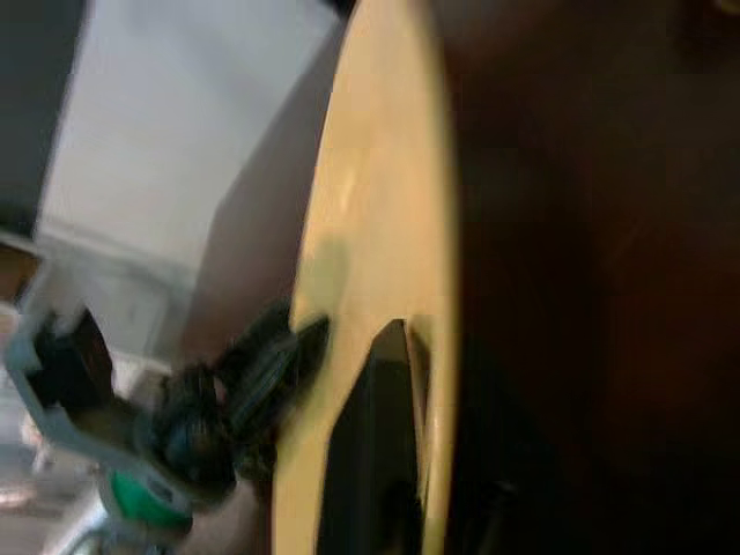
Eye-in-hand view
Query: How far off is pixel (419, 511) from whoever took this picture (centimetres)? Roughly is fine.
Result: 7
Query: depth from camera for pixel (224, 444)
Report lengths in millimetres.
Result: 219
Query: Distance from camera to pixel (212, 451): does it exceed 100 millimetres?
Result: yes
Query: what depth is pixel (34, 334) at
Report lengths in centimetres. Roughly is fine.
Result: 21
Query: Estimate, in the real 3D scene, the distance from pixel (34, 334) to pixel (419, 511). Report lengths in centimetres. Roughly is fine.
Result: 21
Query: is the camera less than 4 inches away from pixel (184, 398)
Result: no
